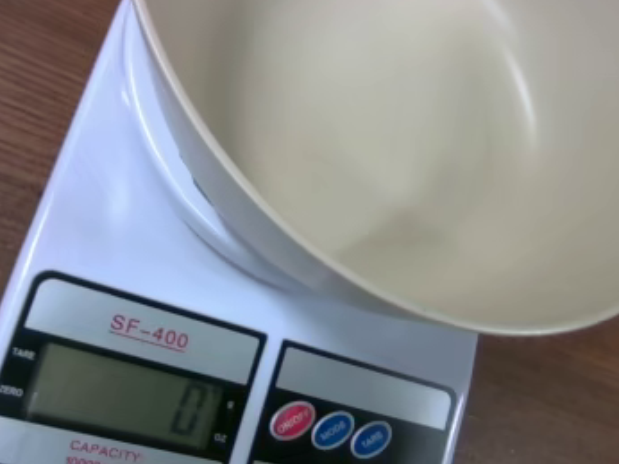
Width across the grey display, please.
1.9cm

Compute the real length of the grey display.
5.0cm

